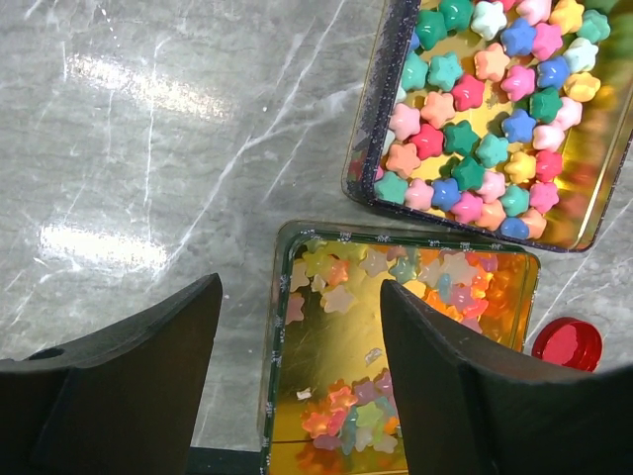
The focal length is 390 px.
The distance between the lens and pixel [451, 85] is 0.251 m.
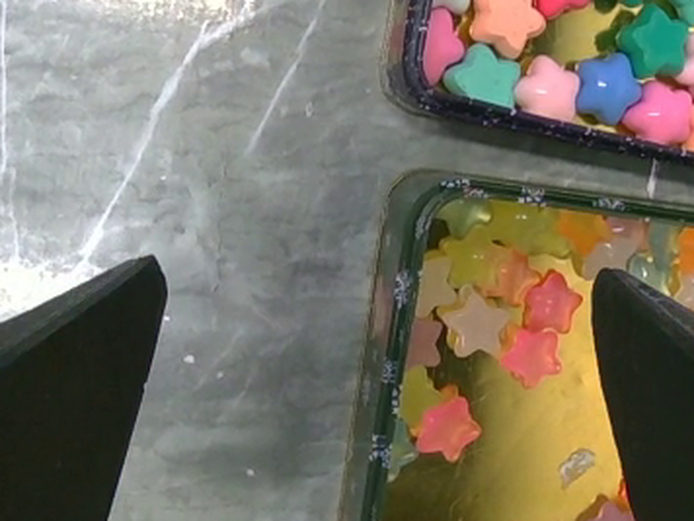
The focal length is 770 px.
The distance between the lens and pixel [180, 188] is 0.244 m.
